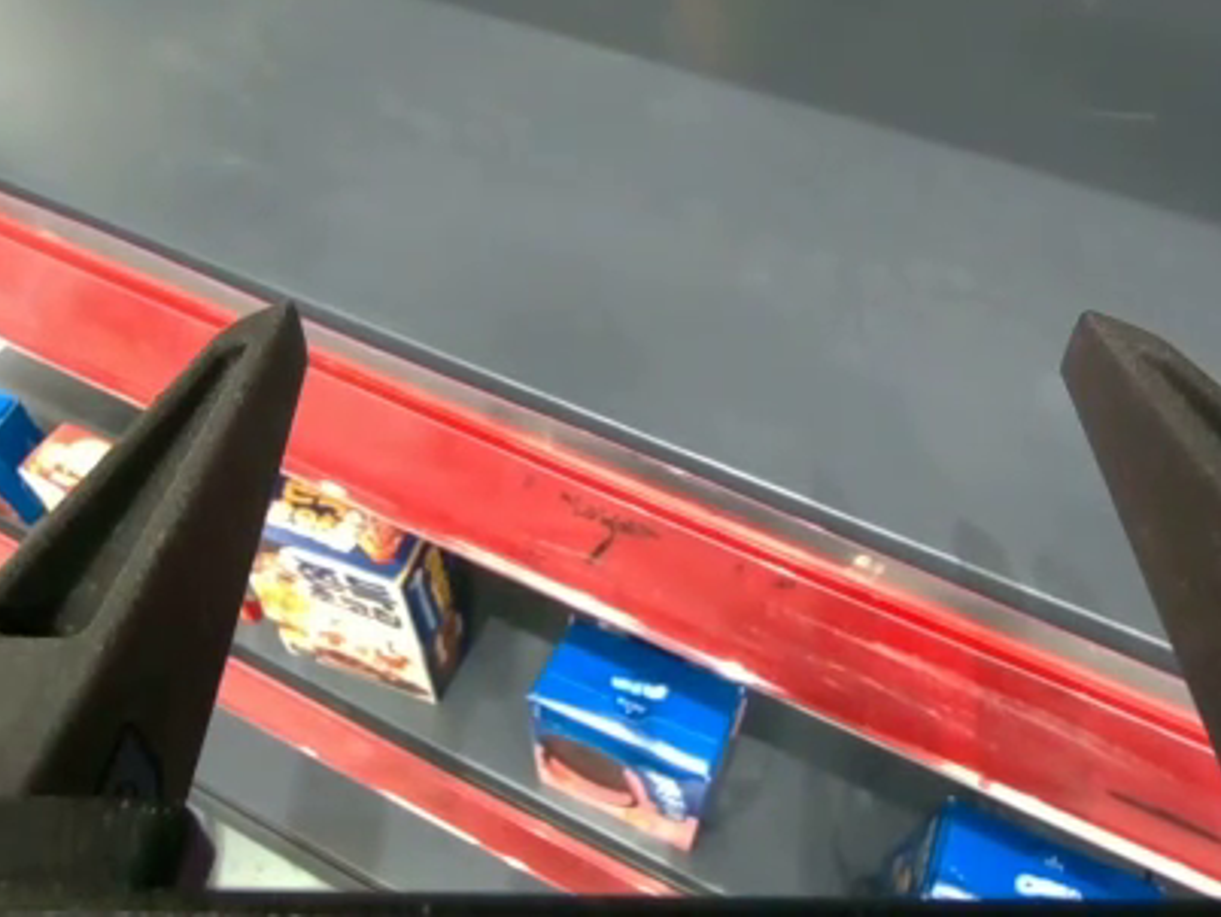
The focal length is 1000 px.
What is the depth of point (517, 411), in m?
0.259
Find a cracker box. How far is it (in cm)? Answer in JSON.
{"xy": [973, 854], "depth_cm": 40.2}
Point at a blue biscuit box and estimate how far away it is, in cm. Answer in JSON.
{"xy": [636, 715], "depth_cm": 45.4}
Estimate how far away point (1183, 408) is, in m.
0.103
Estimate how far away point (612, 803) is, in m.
0.513
